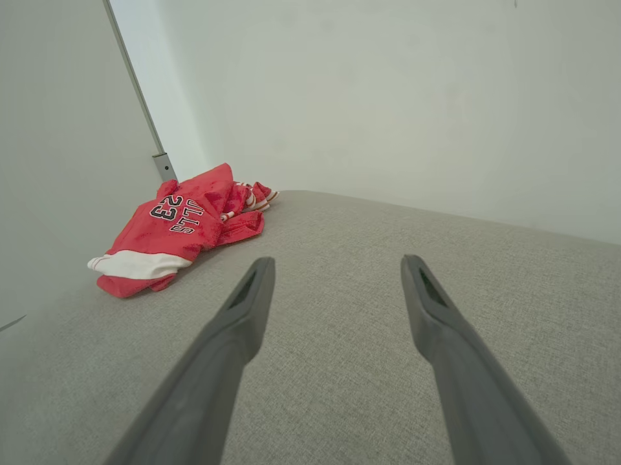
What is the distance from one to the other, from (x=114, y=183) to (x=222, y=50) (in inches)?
19.66

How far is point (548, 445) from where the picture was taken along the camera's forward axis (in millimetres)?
46

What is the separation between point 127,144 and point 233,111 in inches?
13.36

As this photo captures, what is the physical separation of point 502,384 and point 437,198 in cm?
57.2

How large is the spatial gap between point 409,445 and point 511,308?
0.129 metres

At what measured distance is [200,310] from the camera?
0.312 meters

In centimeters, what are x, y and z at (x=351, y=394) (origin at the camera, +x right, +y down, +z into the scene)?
(2.6, 10.2, 19.0)

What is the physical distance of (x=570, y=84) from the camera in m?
0.382

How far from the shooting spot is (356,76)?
2.022ft

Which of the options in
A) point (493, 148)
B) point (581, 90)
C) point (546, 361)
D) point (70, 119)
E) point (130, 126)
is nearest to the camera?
point (546, 361)

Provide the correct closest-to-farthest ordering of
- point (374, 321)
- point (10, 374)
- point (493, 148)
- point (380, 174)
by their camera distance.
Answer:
point (374, 321)
point (10, 374)
point (493, 148)
point (380, 174)

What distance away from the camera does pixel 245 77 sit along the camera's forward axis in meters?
0.845

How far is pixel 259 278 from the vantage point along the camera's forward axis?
100mm

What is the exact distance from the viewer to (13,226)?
87.5cm

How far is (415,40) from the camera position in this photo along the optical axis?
512mm

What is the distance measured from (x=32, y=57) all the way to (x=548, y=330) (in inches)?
45.67

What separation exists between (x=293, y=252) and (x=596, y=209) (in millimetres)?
434

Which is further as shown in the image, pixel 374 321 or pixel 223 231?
pixel 223 231

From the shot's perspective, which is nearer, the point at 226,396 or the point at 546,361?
the point at 226,396

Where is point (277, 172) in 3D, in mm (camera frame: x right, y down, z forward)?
(-89, -167, 912)

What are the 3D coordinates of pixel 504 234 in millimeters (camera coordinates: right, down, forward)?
(207, 1, 316)

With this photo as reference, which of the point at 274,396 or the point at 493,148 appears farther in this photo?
the point at 493,148

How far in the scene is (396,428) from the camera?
0.165 m
